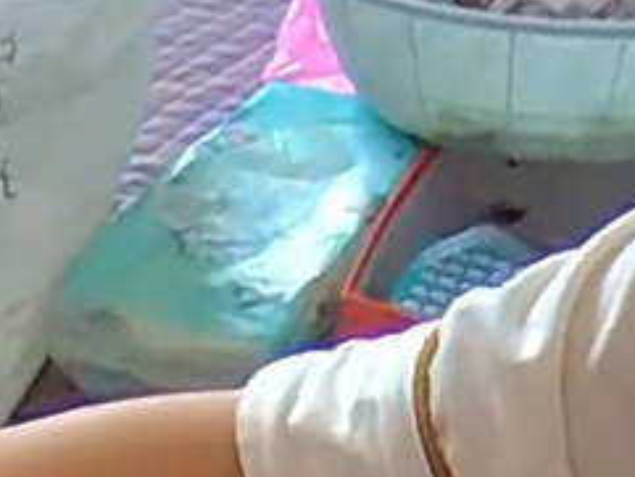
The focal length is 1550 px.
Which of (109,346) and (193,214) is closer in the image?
(109,346)

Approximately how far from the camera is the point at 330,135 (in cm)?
96.0

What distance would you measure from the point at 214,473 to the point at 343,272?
1.614 ft

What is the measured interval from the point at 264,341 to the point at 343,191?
0.134 meters

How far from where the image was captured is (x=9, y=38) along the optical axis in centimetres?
76.8

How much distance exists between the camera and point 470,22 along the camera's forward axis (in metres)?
0.831

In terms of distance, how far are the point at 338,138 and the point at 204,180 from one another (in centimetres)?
9.5

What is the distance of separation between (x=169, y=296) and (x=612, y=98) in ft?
0.855

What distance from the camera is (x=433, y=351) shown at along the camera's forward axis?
1.086ft

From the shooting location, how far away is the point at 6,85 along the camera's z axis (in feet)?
2.604

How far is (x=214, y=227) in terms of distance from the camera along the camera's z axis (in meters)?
0.886

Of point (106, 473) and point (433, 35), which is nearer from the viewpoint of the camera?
point (106, 473)

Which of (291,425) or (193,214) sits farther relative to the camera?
(193,214)

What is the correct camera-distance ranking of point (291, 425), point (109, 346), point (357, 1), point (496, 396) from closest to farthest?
point (496, 396) → point (291, 425) → point (109, 346) → point (357, 1)

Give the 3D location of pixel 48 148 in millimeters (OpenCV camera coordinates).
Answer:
(-149, -50, 860)

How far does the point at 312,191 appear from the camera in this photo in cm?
90.7

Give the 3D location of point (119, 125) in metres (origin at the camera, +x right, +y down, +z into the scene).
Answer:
(-0.119, -0.068, 0.930)

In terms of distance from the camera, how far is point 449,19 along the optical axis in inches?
33.13

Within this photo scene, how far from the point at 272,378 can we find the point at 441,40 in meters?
0.521

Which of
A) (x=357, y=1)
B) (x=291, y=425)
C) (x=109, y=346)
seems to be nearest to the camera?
(x=291, y=425)

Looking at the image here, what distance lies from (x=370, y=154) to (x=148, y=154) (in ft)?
0.730

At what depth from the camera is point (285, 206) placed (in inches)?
35.21

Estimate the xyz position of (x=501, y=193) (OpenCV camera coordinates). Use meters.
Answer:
(0.119, -0.029, 1.004)
